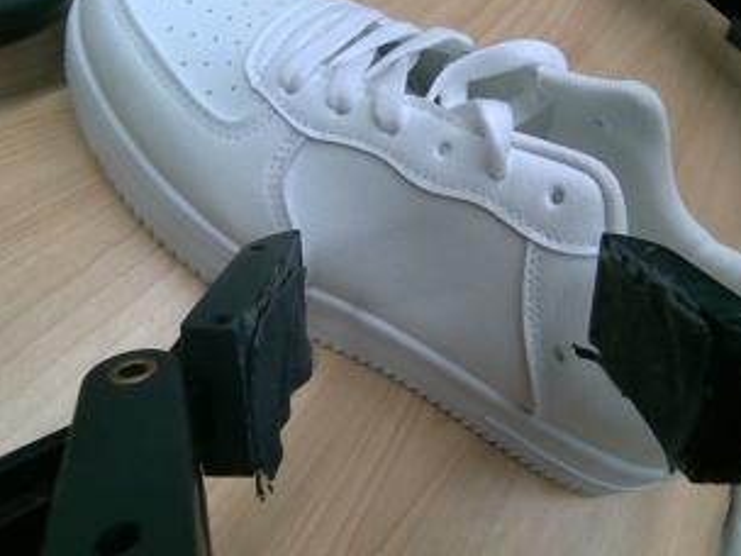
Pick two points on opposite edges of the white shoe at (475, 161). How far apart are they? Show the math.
True size: about 11.7 cm
Opposite edges: (361, 360), (544, 43)
Size in pixels = sqrt((544 - 361)^2 + (360 - 43)^2) = 366 px
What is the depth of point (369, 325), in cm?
16.9
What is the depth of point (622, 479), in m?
0.179
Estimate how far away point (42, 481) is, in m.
0.064
